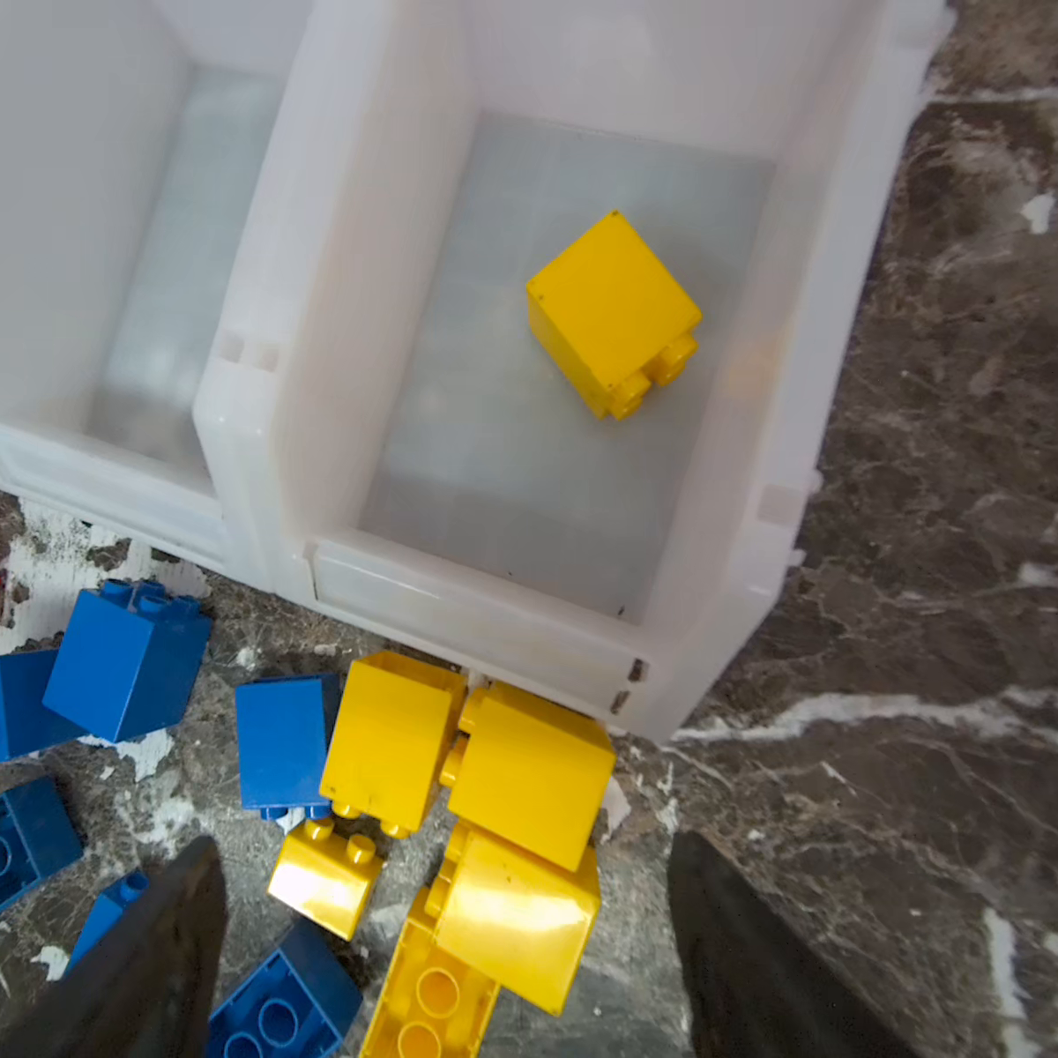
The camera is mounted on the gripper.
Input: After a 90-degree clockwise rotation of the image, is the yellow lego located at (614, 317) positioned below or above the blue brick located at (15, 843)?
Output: Below.
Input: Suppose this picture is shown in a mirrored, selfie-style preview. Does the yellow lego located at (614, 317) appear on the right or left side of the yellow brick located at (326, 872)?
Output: Left.
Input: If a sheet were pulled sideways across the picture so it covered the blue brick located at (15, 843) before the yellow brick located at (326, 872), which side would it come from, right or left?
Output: Left.
